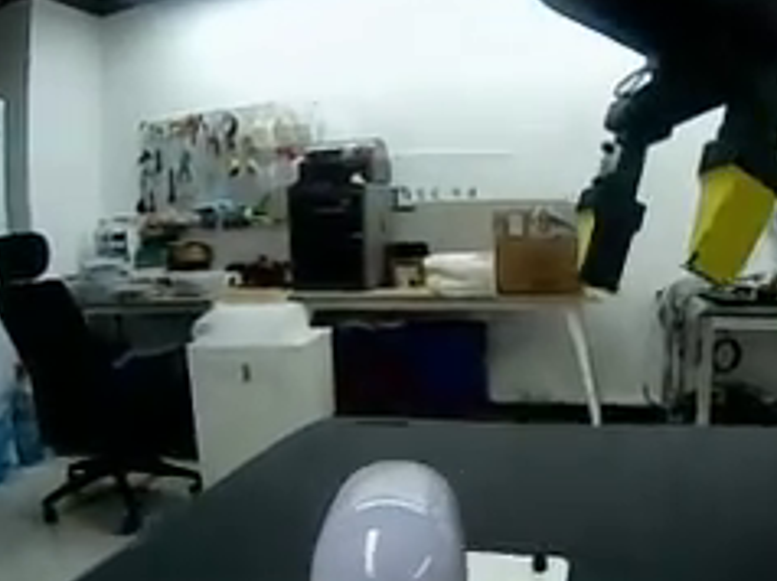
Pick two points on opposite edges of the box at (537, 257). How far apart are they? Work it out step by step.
True size ≈ 31.5 cm
Edge pixels: (537, 210), (537, 292)
Size in the image = 292 − 210 = 82 px
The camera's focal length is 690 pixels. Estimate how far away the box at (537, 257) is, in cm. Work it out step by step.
Distance from the camera = focal length × true size / size in the image = 690 × 31.5 / 82 = 265.1 cm
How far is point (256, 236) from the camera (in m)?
3.493
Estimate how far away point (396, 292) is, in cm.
281.1
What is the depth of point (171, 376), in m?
2.540
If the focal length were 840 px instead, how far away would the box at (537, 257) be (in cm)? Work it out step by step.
Distance from the camera = focal length × true size / size in the image = 840 × 31.5 / 82 = 322.7 cm
